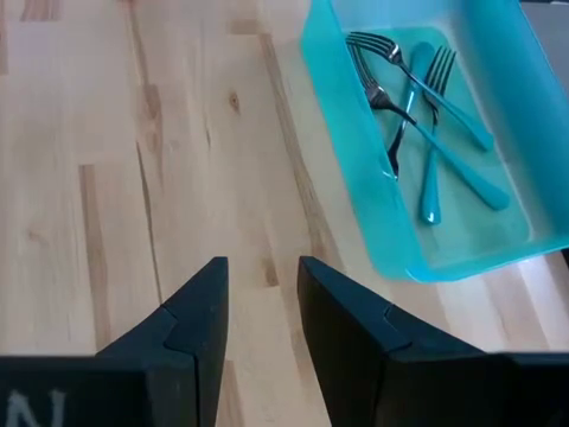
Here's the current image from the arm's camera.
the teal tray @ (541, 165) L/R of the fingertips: right
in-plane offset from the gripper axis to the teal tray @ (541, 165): right 262 mm, down 25 mm
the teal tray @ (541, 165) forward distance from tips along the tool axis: 236 mm
